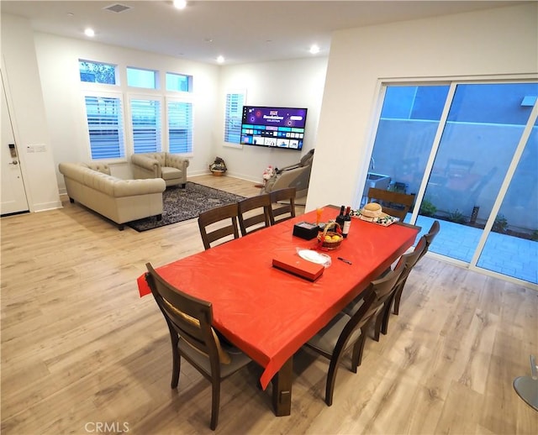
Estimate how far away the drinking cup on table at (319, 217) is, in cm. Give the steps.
Endpoints: (318, 207), (318, 224)
True span ~ 14.0 cm
Span in the image = 224 - 207 = 17 px
Focal length ~ 270 px
Depth = focal length * true span / span in the image = 270 * 14.0 / 17 = 222.4 cm
